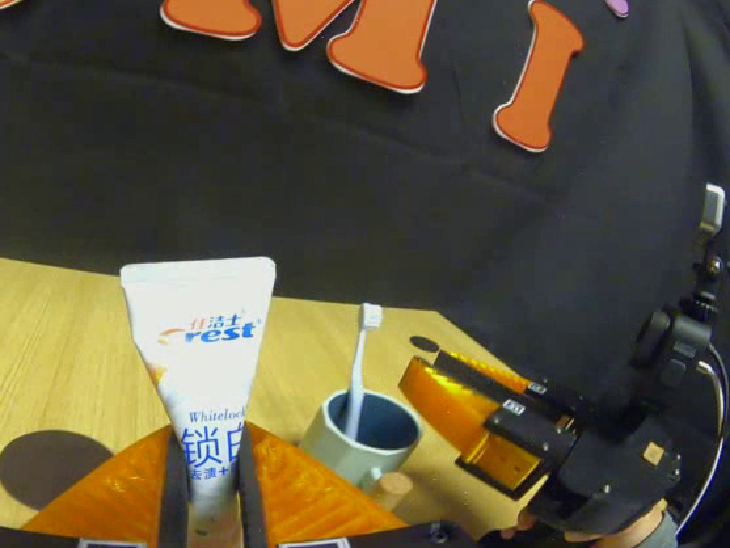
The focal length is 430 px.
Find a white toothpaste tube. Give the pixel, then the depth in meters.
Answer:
(202, 357), 0.102 meters

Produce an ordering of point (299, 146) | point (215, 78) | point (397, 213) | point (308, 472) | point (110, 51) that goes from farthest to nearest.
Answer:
point (397, 213)
point (299, 146)
point (215, 78)
point (110, 51)
point (308, 472)

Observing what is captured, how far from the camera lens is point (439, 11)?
1.637 feet

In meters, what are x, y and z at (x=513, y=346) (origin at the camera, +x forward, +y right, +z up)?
(0.980, 0.377, -0.197)

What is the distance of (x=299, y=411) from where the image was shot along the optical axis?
45.0cm

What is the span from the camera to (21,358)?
31.6 centimetres

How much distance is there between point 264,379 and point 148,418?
6.44 inches

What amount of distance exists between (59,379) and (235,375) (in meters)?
0.346

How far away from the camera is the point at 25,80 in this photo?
12.41 inches

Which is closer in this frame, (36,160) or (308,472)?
(308,472)

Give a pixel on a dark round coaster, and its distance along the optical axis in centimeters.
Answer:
[49,467], 22.6 centimeters

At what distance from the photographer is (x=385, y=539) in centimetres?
7.6

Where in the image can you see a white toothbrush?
[359,363]

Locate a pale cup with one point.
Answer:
(357,435)

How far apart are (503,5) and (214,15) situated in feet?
1.553

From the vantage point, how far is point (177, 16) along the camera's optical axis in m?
0.360

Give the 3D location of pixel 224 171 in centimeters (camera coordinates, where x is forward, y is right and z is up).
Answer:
(50.0, -17.4, 15.1)

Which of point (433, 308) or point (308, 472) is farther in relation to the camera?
point (433, 308)

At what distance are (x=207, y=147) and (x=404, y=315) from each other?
0.505m

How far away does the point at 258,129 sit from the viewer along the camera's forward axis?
488 mm

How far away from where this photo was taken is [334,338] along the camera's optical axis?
63.9 cm
